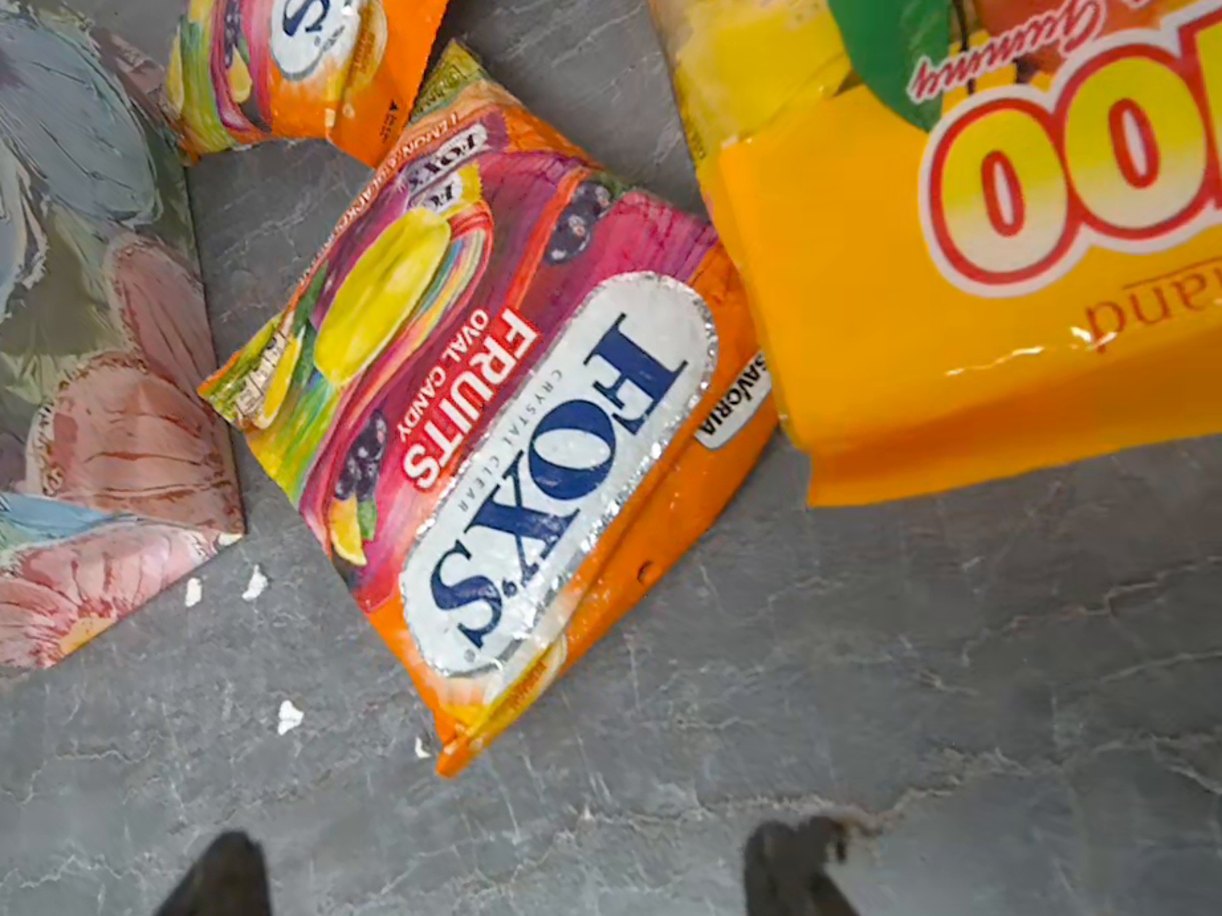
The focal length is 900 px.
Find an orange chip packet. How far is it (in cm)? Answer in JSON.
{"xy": [502, 387], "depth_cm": 20.7}
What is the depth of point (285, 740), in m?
0.26
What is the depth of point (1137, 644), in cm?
16.1
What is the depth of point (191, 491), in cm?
28.1
